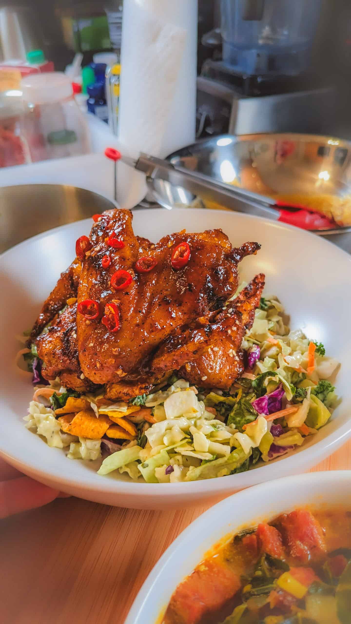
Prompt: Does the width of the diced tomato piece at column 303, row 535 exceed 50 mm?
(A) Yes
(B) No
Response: B

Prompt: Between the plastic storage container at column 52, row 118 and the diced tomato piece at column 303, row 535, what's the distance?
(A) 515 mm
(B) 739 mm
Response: B

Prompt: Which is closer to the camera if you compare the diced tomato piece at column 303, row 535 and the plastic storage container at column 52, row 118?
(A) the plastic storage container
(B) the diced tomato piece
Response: B

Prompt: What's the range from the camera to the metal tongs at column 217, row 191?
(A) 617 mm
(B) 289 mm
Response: A

